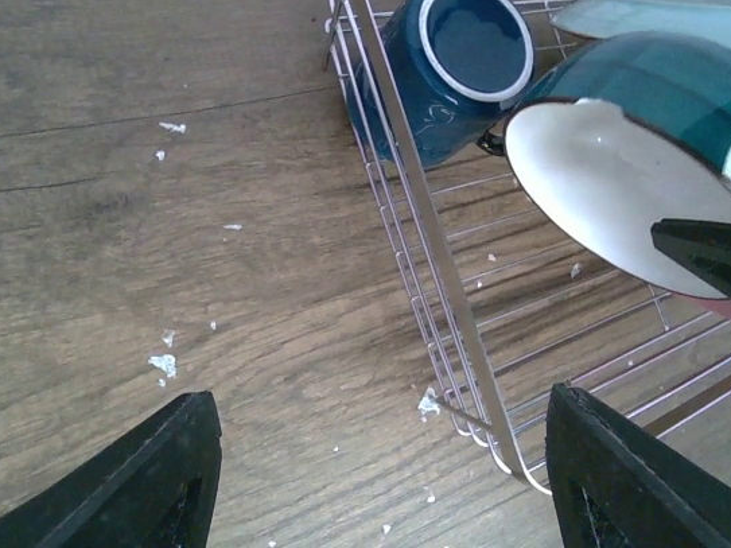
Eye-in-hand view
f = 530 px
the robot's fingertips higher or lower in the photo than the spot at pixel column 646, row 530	Higher
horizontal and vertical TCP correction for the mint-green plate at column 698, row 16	190 millimetres to the right and 56 millimetres up
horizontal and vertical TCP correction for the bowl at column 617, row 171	90 millimetres to the right and 7 millimetres up
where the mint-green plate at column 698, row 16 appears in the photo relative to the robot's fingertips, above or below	Above
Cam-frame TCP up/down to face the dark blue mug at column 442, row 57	Up
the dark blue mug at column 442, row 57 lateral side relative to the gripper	Right
